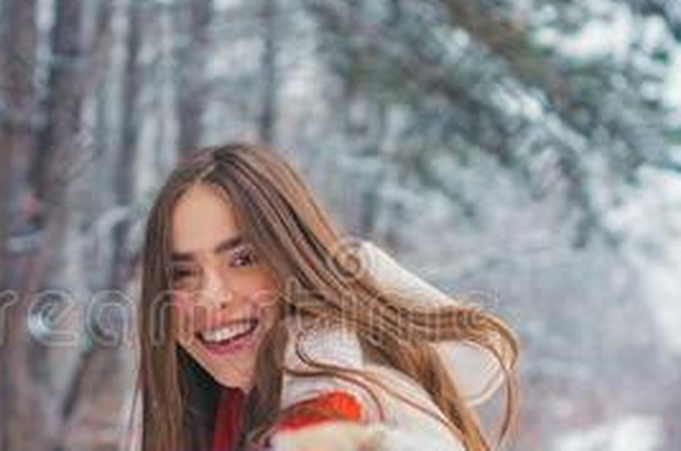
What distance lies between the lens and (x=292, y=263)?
5.53 ft

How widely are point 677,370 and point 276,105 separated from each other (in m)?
7.66

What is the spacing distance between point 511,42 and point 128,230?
3302 millimetres

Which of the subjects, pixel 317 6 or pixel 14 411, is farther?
pixel 317 6

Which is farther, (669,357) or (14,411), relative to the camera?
(669,357)

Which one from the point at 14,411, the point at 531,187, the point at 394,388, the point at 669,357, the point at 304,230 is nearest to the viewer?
the point at 394,388

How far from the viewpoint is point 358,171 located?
9977 mm

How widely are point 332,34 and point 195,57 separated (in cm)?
222

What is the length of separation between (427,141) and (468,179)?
20.6 feet

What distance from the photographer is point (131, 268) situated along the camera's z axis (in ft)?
19.8

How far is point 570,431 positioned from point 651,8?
10001 millimetres

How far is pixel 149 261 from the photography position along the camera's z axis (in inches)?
70.8

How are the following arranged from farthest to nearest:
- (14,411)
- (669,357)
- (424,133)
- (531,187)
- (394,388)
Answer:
(669,357)
(424,133)
(531,187)
(14,411)
(394,388)

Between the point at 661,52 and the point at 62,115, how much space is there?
3.66 meters

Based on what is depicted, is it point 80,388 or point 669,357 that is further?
point 669,357

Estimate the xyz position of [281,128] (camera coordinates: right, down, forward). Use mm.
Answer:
(-1115, -1747, 15530)

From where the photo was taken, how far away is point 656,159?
5.33m

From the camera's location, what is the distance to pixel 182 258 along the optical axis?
1.76 m

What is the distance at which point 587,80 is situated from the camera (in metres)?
5.53

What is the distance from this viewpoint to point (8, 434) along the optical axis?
5.35 metres

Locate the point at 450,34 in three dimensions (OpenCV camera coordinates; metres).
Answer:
(0.76, -1.37, 6.43)

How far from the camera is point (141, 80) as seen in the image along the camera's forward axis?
386 inches

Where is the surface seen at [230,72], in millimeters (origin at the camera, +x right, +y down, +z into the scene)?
(-1403, -1905, 10641)
